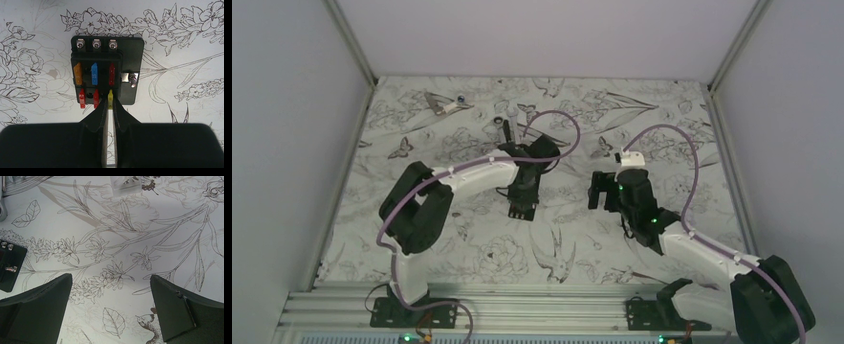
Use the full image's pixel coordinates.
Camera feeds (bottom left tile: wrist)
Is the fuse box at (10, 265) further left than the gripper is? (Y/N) Y
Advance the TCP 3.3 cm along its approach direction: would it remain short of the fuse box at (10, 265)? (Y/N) Y
